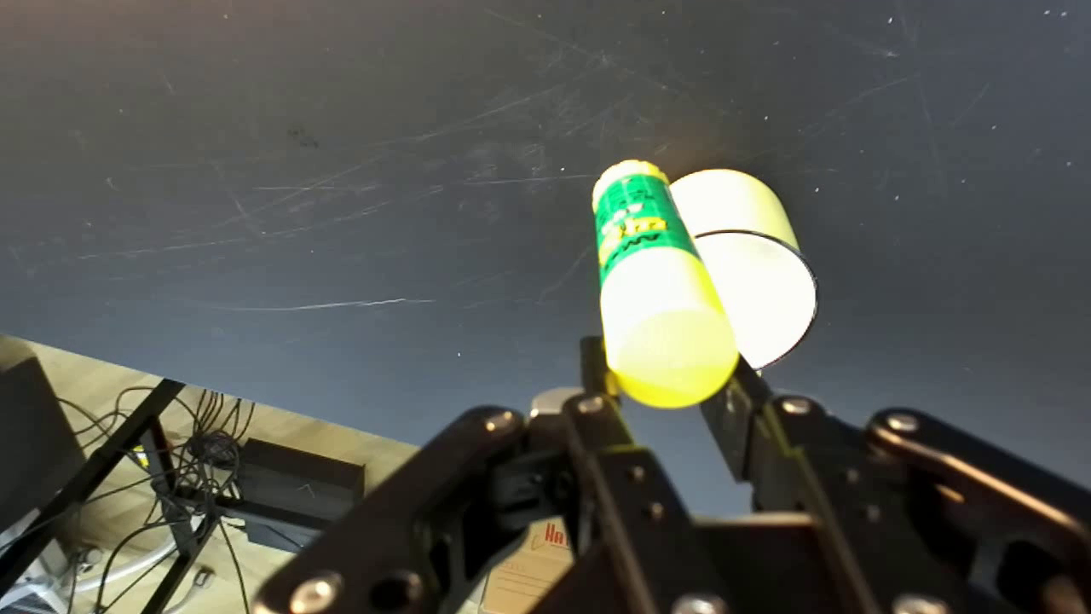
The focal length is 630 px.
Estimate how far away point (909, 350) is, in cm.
43.5
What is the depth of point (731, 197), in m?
0.337
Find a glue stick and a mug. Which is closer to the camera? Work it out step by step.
Glue stick: at (652, 256), depth ≈ 15.9 cm
Mug: at (763, 291), depth ≈ 32.1 cm
Comparison: 15.9 < 32.1
Closer: glue stick
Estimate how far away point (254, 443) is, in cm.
187.1
